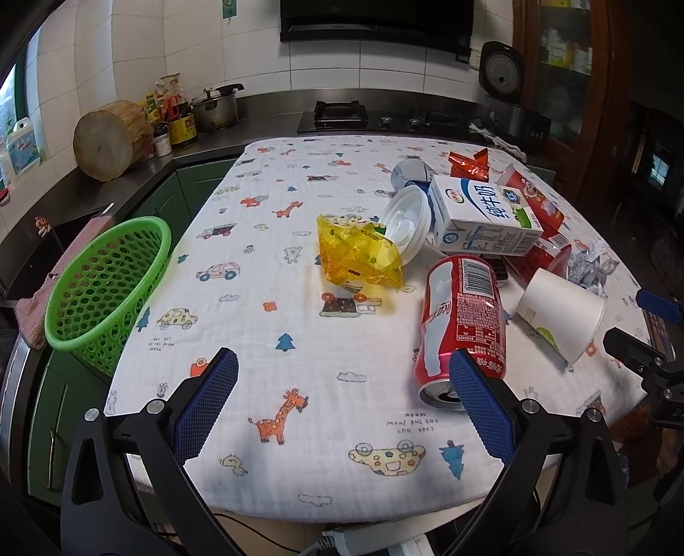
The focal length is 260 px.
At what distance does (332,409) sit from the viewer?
0.174m

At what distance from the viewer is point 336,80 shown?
100.2 cm

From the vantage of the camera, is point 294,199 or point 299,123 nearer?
point 294,199

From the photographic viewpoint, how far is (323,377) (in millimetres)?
193

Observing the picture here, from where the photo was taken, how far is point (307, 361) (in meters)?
0.203

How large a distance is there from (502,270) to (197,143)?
105.6cm

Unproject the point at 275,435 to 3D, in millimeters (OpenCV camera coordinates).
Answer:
(-48, 113, 158)

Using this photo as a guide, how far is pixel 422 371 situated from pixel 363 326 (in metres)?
0.081

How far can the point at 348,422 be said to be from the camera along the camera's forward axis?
0.167 meters

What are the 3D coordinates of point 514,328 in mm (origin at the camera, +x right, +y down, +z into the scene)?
(169, 52, 219)

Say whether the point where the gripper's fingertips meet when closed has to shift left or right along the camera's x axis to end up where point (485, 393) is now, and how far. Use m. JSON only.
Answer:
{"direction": "right", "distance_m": 0.051}

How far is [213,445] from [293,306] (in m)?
0.144

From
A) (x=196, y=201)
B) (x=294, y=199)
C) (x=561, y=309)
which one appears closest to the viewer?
(x=561, y=309)

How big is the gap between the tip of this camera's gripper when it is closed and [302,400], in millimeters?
81

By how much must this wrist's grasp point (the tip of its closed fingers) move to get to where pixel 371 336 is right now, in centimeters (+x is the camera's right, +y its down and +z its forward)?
(2.3, 1.7, 9.0)

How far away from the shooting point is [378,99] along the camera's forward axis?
42.05 inches

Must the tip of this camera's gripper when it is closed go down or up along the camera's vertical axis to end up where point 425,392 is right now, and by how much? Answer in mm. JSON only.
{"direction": "down", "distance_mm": 41}

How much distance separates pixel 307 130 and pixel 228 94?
18.63 inches

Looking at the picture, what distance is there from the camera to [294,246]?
0.308 metres

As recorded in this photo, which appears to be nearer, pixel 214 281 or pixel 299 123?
pixel 214 281

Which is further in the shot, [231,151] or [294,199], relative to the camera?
[231,151]

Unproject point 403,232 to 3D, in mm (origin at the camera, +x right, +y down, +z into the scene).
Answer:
(60, -44, 261)

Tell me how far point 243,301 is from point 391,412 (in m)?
0.170

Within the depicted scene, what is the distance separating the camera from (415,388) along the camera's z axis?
0.185 m

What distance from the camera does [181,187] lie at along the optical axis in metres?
0.776

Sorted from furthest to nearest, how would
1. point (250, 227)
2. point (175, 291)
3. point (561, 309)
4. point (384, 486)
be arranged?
1. point (250, 227)
2. point (175, 291)
3. point (561, 309)
4. point (384, 486)

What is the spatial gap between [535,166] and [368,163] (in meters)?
0.824
